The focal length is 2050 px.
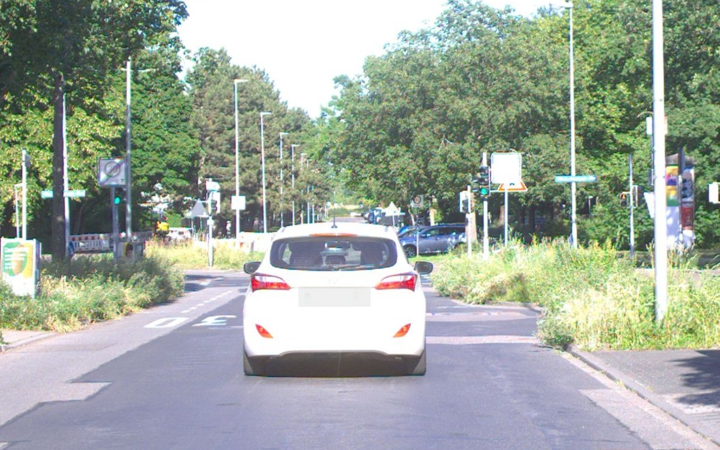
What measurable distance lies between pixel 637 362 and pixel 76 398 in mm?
6384

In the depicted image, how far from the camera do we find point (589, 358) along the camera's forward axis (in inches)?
896

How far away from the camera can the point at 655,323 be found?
76.8 ft

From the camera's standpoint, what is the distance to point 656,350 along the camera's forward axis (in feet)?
74.9

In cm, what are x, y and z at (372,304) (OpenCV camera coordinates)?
(12, 73, 1897)

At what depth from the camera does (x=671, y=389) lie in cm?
1822

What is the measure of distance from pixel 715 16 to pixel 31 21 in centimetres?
2791

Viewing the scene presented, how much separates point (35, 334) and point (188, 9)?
55.3 feet

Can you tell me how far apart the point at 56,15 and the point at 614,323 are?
13.7m

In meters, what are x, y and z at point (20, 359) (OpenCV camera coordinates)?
(-3.95, 1.56, 24.05)

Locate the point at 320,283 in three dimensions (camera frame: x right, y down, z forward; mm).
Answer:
(-367, 542, 18989)

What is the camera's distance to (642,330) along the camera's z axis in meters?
23.5

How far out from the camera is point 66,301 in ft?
103

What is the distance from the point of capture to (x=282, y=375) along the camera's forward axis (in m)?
19.7

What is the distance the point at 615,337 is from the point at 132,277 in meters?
19.2

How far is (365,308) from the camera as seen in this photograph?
18.9 meters

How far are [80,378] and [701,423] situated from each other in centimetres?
728

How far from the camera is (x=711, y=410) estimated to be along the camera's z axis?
1642 cm
